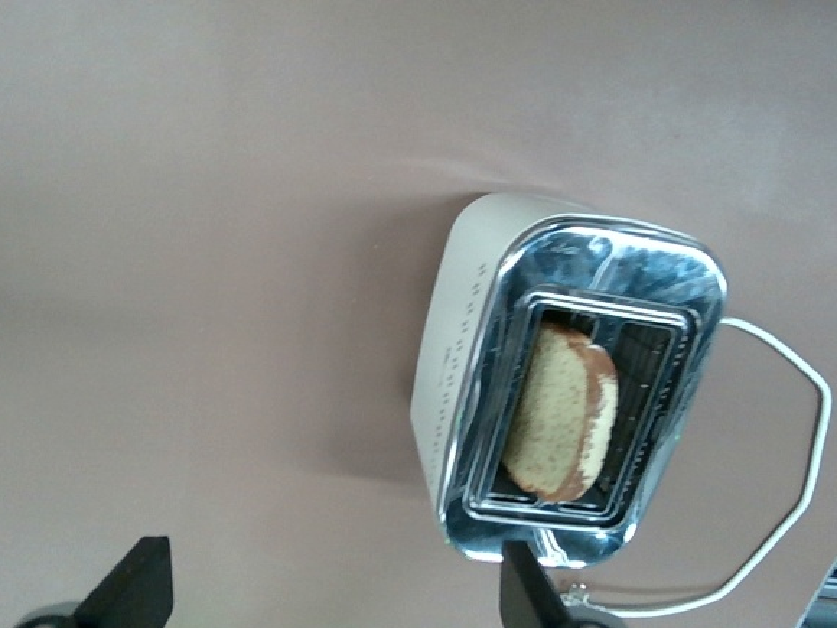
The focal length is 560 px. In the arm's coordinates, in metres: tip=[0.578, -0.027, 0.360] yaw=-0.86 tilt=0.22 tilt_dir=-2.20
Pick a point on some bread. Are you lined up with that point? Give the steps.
Bread: pixel (559, 433)
Going straight down, the gripper lands at: (342, 285)
Error right in the image ≈ 0.130 m
Error up in the image ≈ -0.050 m
Image right, in the arm's axes = (cos(yaw), sin(yaw)) = (cos(-0.86), sin(-0.86)) = (0.652, -0.758)
Image up, in the arm's axes = (-sin(yaw), cos(yaw)) = (0.758, 0.652)
Move = error right × image right + error up × image up = 0.130 × (0.652, -0.758) + (-0.050) × (0.758, 0.652) = (0.047, -0.131) m
Target = tip + move = (0.578, -0.027) + (0.047, -0.131) = (0.625, -0.158) m
Distance to move = √(0.047² + (-0.131)²) = 0.139 m
Lined up (within 0.02 m)? 0.139 ≥ 0.02, so no
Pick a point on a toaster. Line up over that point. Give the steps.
Toaster: pixel (527, 259)
Going straight down, the gripper lands at: (342, 285)
Error right in the image ≈ 0.109 m
Error up in the image ≈ 0.054 m
Image right, in the arm's axes = (cos(yaw), sin(yaw)) = (cos(-0.86), sin(-0.86)) = (0.652, -0.758)
Image up, in the arm's axes = (-sin(yaw), cos(yaw)) = (0.758, 0.652)
Move = error right × image right + error up × image up = 0.109 × (0.652, -0.758) + 0.054 × (0.758, 0.652) = (0.112, -0.047) m
Target = tip + move = (0.578, -0.027) + (0.112, -0.047) = (0.690, -0.074) m
Distance to move = √(0.112² + (-0.047)²) = 0.121 m
Lined up already (within 0.02 m)? 0.121 ≥ 0.02, so no
